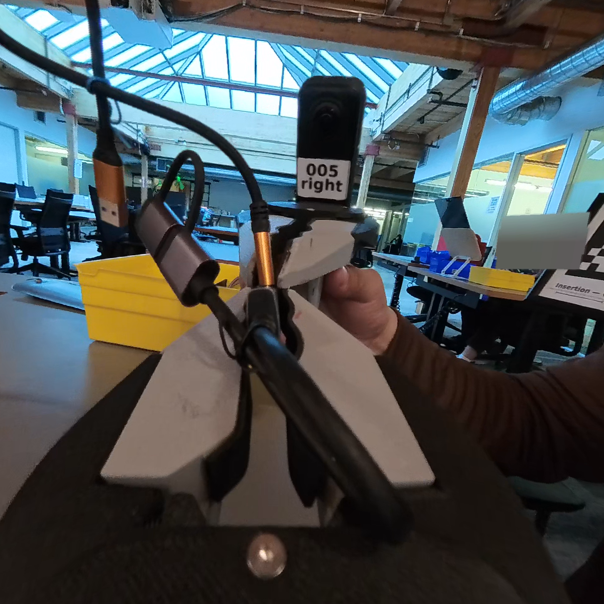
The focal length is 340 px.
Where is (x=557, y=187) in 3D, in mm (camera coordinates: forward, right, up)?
(4610, 3129, 1377)

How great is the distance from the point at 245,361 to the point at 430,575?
0.06 m

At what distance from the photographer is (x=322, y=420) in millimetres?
70

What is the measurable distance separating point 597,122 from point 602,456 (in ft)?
17.50

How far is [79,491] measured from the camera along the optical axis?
0.183ft

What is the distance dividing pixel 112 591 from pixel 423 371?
33.8 cm

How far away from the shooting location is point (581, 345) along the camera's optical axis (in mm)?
2715

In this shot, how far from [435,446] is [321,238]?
0.12 metres

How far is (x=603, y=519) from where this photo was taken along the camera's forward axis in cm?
141.8

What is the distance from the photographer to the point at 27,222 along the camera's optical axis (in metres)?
4.16

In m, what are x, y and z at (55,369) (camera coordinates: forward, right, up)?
(0.343, -0.275, -0.076)

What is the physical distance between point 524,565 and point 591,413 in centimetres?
39.4

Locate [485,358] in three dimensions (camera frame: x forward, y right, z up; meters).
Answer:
(2.663, 1.369, -0.448)

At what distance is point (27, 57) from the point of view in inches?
4.08

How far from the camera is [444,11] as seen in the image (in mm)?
3905

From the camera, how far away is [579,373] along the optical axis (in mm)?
377

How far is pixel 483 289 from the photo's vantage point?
1.94 m

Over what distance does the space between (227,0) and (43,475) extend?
16.237 feet
